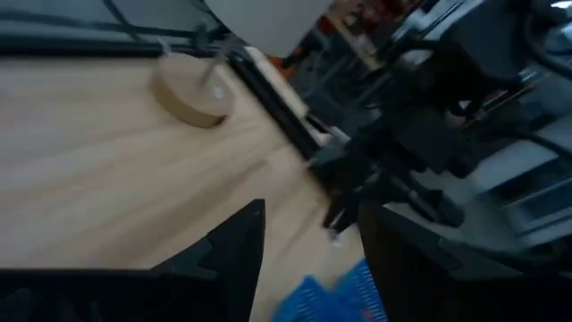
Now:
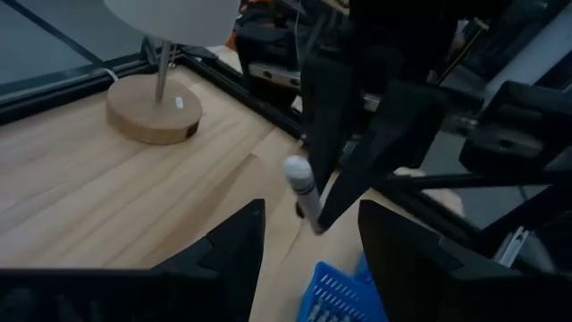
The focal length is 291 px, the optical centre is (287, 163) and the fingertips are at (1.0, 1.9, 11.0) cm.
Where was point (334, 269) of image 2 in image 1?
[318, 284]
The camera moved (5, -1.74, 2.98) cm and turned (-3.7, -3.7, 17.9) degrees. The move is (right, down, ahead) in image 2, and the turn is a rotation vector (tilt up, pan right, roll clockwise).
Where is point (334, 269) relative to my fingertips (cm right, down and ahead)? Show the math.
Match in image 1: (318, 284)
Lens distortion: small
With the camera's turn undone = (318, 284) rotated by (3.7, 3.7, -17.9) degrees = (369, 246)
Shift in x = 369 - 334 = 35 px
Pixels from centre = 369 - 287 = 82 px
Depth = (focal length * move right - pixels from centre * move ahead) / shift = (291 * 5 - 82 * 2.98) / 35 = (1455 - 244.36) / 35 = 1210.64 / 35 = 34.6 cm
Right of the camera = (x - centre x) * depth / focal length = (334 - 287) * 34.6 / 291 = 5.6 cm
Down from the camera = (y - centre y) * depth / focal length = (269 - 163) * 34.6 / 291 = 12.6 cm
From the fingertips = (right, down, depth) - fingertips = (5.6, 12.6, 34.6) - (1.0, 1.9, 11.0) = (4.6, 10.7, 23.6) cm
Would closing now pinch that exact spot? no
